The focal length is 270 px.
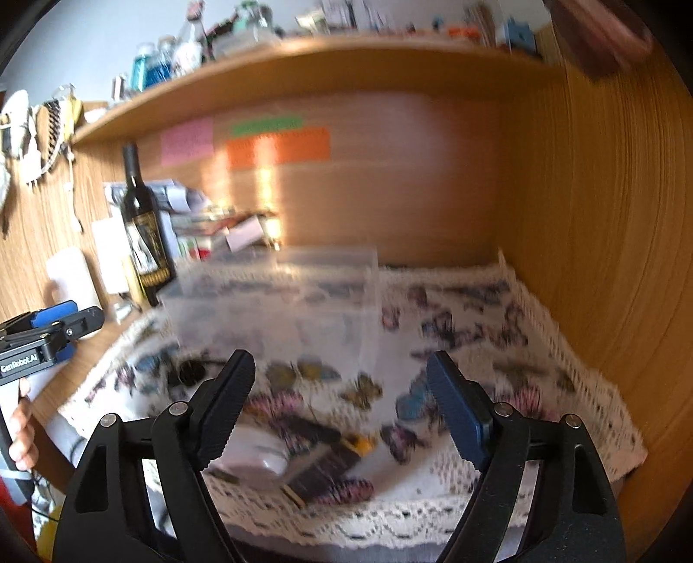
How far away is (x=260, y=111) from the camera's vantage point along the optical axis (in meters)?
0.40

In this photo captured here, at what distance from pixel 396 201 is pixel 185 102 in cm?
40.5

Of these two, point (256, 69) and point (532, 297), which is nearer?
point (256, 69)

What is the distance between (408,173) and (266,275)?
1.010ft

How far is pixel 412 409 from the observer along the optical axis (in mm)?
219

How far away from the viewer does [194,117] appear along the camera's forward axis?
0.40 meters

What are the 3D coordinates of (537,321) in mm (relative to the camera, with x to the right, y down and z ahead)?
(271, 47, 293)

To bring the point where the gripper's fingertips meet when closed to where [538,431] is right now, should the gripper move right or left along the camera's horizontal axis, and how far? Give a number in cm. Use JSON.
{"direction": "right", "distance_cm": 5.8}

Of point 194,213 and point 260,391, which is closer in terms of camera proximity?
point 260,391

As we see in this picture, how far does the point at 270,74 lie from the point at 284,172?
214 mm

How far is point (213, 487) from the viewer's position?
5.73 inches

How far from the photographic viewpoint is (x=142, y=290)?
0.43 m

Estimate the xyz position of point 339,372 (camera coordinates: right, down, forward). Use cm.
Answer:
(-0.1, 8.7, 26.5)

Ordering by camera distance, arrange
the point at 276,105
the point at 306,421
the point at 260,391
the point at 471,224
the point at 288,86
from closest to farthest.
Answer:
the point at 306,421 < the point at 260,391 < the point at 288,86 < the point at 276,105 < the point at 471,224

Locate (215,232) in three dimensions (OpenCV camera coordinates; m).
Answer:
(-0.218, -0.095, 0.424)

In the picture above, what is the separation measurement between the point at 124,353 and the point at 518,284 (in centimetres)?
57.5

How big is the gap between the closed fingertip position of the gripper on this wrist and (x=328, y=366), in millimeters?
152

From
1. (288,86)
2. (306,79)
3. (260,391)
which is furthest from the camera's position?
(288,86)

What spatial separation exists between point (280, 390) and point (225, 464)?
106mm

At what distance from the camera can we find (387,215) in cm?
47.7

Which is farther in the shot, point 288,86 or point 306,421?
point 288,86

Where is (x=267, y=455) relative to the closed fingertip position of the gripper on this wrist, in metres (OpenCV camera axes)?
(-0.051, 0.080, 0.025)

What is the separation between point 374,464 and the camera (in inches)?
6.80

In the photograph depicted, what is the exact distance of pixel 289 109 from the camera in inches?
15.68

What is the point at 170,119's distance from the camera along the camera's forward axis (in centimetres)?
36.3

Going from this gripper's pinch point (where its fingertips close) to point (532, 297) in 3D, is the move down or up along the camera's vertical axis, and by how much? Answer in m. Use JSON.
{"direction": "up", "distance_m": 0.023}

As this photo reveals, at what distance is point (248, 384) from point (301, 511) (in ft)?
0.41
